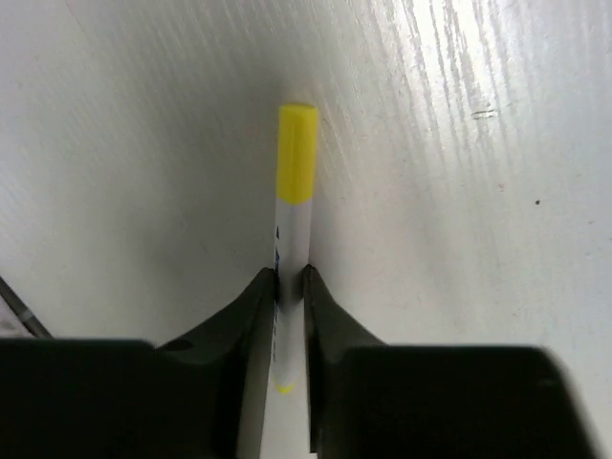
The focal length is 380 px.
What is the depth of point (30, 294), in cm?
16.3
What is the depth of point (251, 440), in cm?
8.6
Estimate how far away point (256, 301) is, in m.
0.105
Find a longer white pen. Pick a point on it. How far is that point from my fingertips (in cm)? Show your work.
Where the fingertips would meet: pixel (290, 277), depth ≈ 14.9 cm
Longer white pen: pixel (298, 119), depth ≈ 11.4 cm
Forward = object depth - fingertip depth = 11.4 - 14.9 = -3.5 cm
Right of the fingertips ≈ 0.4 cm
Down from the fingertips ≈ -5.2 cm
Total distance = √(forward² + right² + down²) = √((-3.5)² + 0.4² + (-5.2)²) = 6.3 cm
